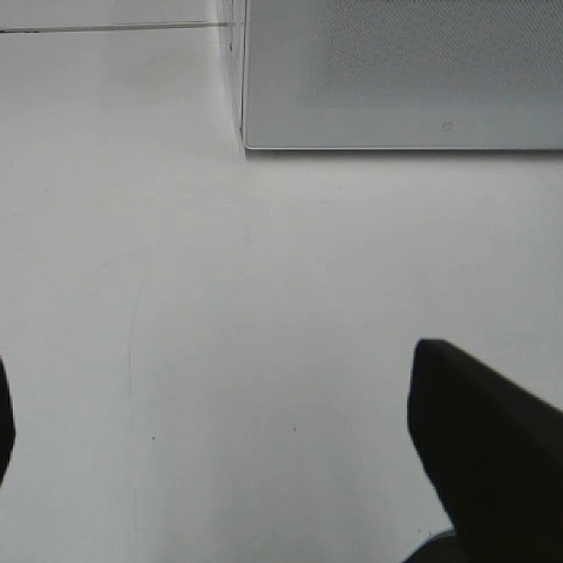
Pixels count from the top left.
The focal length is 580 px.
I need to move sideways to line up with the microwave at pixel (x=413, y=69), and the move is 17 cm to the right.
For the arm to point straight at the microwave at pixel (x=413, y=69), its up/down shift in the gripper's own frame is 5 cm up.
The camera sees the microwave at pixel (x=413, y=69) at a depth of 46 cm.
